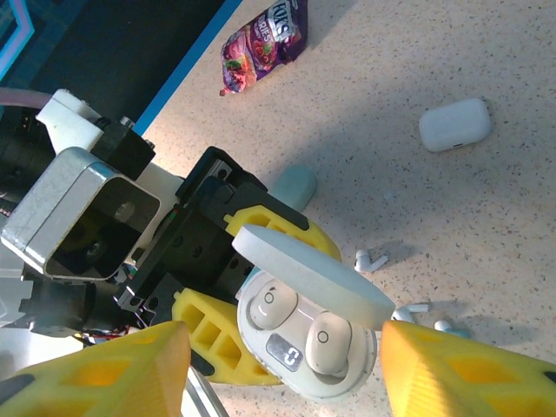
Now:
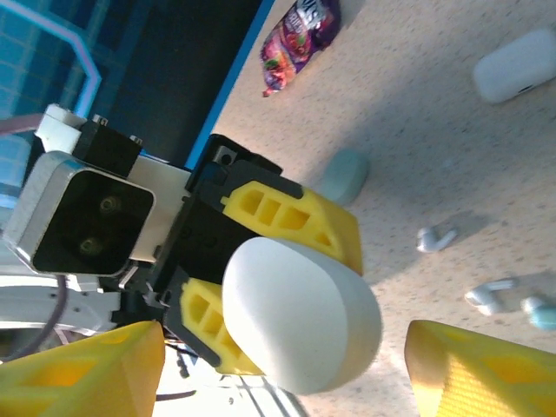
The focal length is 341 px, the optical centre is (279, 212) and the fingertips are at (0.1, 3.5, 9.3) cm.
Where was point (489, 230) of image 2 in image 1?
[414, 260]
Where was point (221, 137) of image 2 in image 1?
[219, 151]
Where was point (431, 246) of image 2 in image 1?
[365, 267]
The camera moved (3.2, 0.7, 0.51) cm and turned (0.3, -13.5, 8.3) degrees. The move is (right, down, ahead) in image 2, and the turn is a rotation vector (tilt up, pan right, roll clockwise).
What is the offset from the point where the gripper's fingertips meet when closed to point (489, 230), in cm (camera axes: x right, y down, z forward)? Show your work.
Match in image 1: (414, 260)
Lens distortion: small
With the camera's turn undone = (414, 260) rotated by (-0.3, 13.5, -8.3) degrees = (525, 239)
Disparity in x = 525 − 489 = 36 px
Pixels from centre = 525 − 279 = 246 px
Depth = (focal length × move right − pixels from centre × move ahead) / disparity = (341 × 3.2 − 246 × 0.51) / 36 = (1091.2 − 125.46) / 36 = 965.74 / 36 = 26.8 cm
Right of the camera ≈ 16.7 cm
Down from the camera ≈ 1.5 cm
From the fingertips = (right, down, depth) − fingertips = (16.7, 1.5, 26.8) − (0.1, 3.5, 9.3) = (16.6, -2.0, 17.5) cm
Between the fingers? no
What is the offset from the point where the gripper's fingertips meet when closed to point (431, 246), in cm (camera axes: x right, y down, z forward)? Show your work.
Match in image 1: (365, 267)
Lens distortion: small
With the camera's turn undone = (365, 267) rotated by (-0.3, 13.5, -8.3) degrees = (466, 254)
Disparity in x = 466 − 431 = 35 px
Pixels from centre = 466 − 279 = 187 px
Depth = (focal length × move right − pixels from centre × move ahead) / disparity = (341 × 3.2 − 187 × 0.51) / 35 = (1091.2 − 95.37) / 35 = 995.83 / 35 = 28.5 cm
Right of the camera = (x − centre x) × depth / focal length = (431 − 279) × 28.5 / 341 = 12.7 cm
Down from the camera = (y − centre y) × depth / focal length = (246 − 212) × 28.5 / 341 = 2.8 cm
From the fingertips = (right, down, depth) − fingertips = (12.7, 2.8, 28.5) − (0.1, 3.5, 9.3) = (12.6, -0.7, 19.2) cm
Between the fingers? no
